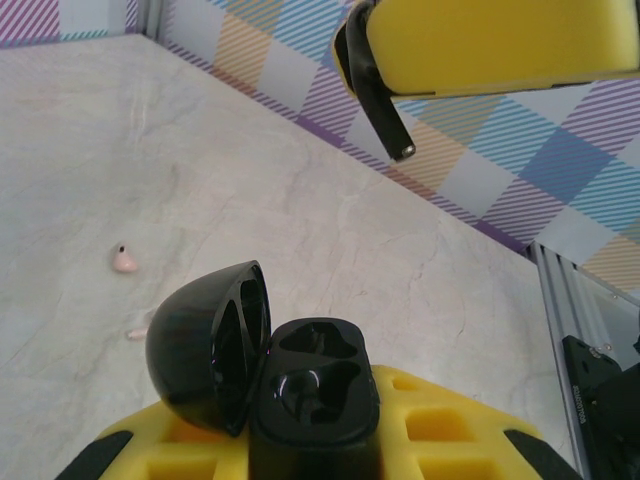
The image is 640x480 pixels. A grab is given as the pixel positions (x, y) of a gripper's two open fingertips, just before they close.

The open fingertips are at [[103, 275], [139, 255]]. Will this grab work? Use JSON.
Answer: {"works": true}

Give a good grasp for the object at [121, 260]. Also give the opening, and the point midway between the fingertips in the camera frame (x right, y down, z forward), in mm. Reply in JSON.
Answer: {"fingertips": [[102, 276], [141, 256]], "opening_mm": 34, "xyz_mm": [-144, 18, 293]}

